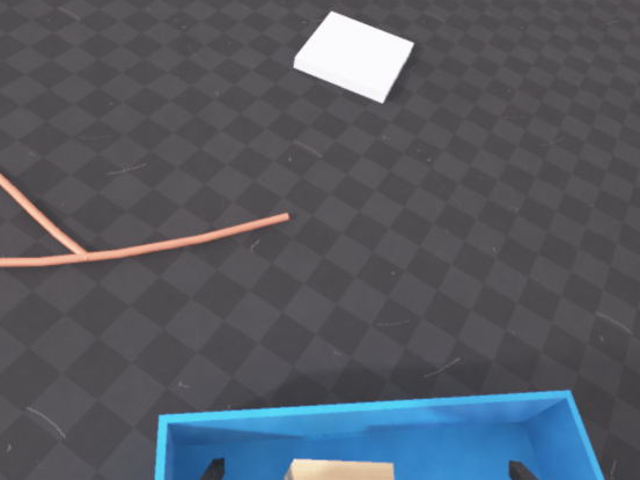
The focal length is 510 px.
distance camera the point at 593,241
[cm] Roughly 23.8 cm.
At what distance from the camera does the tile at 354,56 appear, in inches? It's 11.0 in away.
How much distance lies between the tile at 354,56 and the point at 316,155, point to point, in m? approx 0.075 m
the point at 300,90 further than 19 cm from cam yes
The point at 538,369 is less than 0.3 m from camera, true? yes
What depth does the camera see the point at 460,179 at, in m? I'd estimate 0.246 m.
